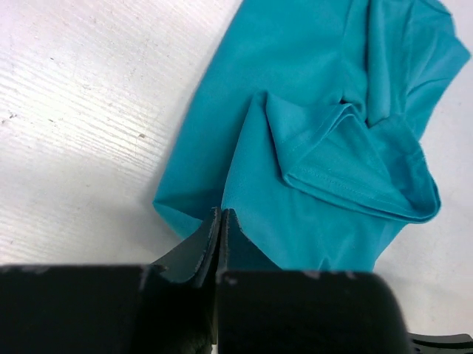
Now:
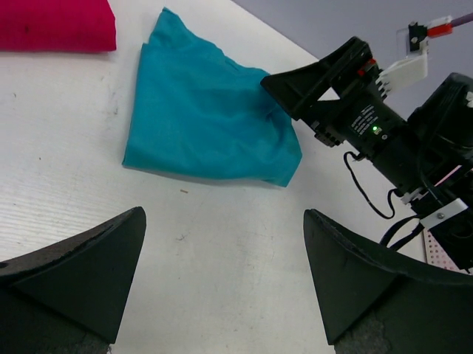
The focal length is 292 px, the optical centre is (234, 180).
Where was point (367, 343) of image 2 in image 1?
on the gripper
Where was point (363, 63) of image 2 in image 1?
moved
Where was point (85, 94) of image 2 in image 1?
out of view
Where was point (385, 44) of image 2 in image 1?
out of view
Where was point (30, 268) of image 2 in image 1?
on the gripper
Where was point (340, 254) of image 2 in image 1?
on the gripper
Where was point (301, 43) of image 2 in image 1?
out of view
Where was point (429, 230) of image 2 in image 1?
moved
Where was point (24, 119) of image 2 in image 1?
out of view
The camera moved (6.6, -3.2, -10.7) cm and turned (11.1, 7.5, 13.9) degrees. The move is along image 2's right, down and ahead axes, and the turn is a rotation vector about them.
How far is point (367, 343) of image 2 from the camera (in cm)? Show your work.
Match in image 1: it moves with the camera, so can't triangulate
Depth by eye ≈ 7.8 cm
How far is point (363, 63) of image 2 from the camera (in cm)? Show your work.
Match in image 1: it moved, so can't triangulate
Depth by eye ≈ 29.7 cm
